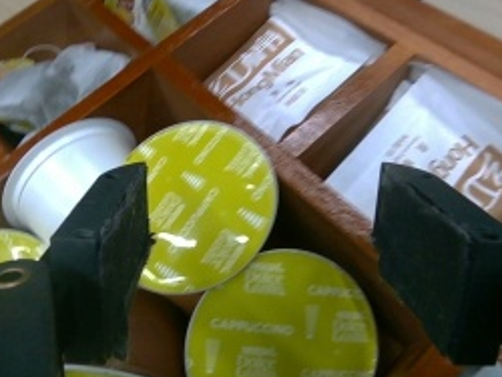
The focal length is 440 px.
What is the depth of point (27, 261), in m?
0.067
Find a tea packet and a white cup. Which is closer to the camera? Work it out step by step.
Tea packet: at (308, 49), depth ≈ 16.9 cm
White cup: at (87, 147), depth ≈ 14.6 cm
Compare the depths: 14.6 < 16.9
Answer: white cup
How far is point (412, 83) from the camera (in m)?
0.143
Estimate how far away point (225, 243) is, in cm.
12.0
